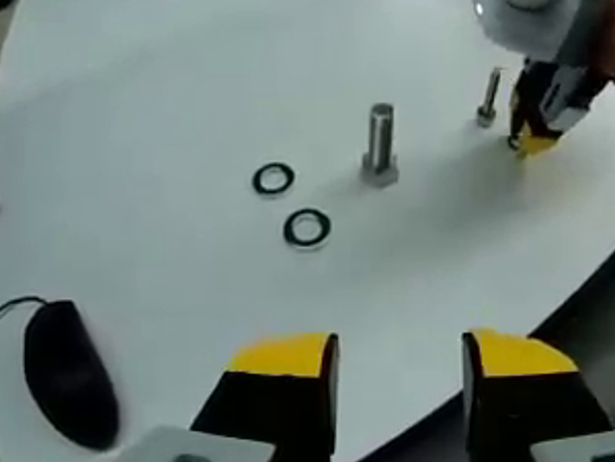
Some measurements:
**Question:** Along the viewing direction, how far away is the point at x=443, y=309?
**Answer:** About 11.1 inches.

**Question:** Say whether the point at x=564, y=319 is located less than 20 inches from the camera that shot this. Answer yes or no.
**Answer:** Yes.

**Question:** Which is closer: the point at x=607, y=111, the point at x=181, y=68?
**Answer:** The point at x=607, y=111.

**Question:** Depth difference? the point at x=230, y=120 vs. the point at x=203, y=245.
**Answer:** About 3.1 inches.

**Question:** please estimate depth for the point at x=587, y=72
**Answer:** About 9.1 inches.

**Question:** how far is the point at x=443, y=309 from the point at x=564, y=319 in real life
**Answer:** About 3.7 inches.

